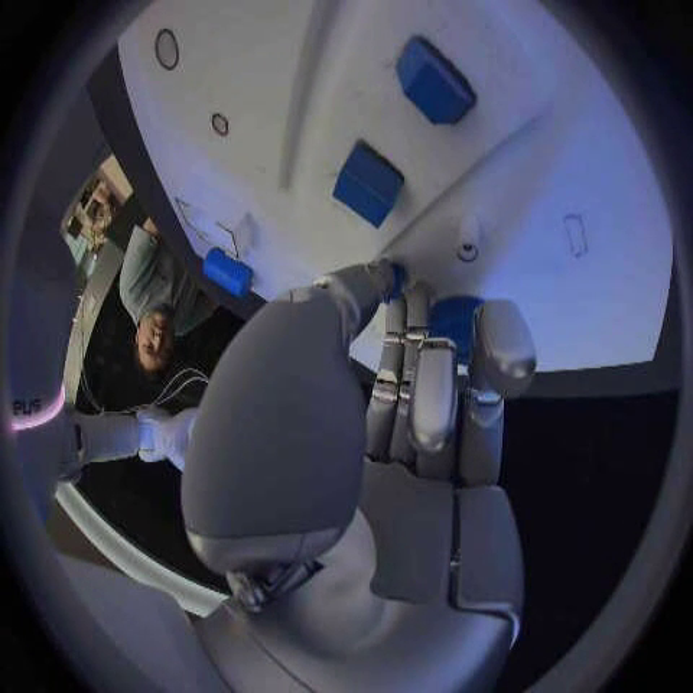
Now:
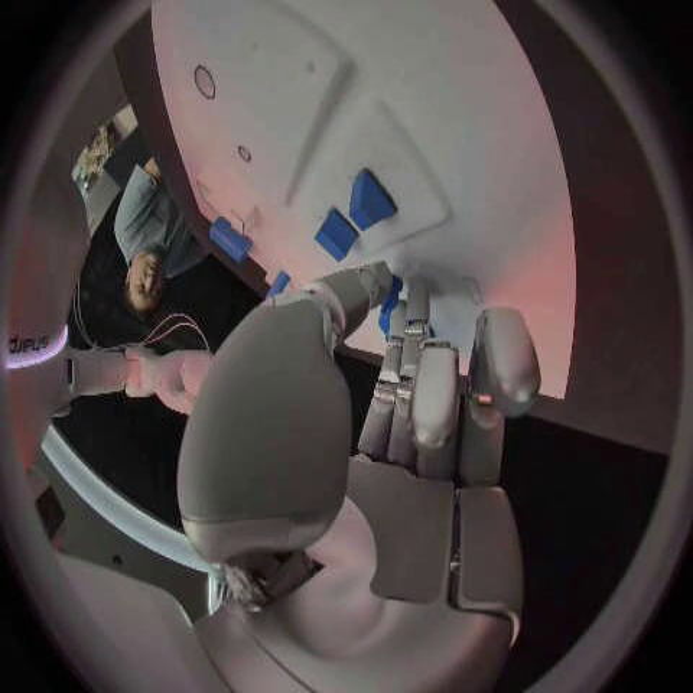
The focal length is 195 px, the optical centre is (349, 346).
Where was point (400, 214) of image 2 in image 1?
[478, 108]
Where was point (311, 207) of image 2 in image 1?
[320, 169]
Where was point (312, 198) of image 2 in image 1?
[321, 151]
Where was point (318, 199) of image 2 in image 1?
[330, 145]
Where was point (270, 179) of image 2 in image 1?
[258, 146]
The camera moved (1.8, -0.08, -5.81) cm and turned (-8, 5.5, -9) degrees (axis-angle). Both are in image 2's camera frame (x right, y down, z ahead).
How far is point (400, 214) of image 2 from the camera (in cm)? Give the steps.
Same point in image 1: (478, 108)
Lens distortion: too large to triangulate
Depth by eye ≈ 8.9 cm
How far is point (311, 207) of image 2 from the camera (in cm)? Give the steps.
Same point in image 1: (320, 169)
Lens distortion: too large to triangulate
Depth by eye ≈ 12.6 cm
